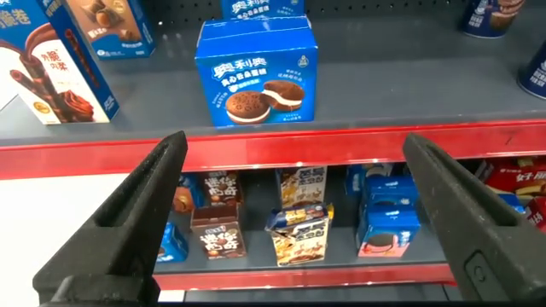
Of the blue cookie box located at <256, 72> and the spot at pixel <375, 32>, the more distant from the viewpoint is the spot at pixel <375, 32>.
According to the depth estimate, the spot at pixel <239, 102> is 286mm from the camera.
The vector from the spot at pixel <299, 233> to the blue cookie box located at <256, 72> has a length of 400mm.
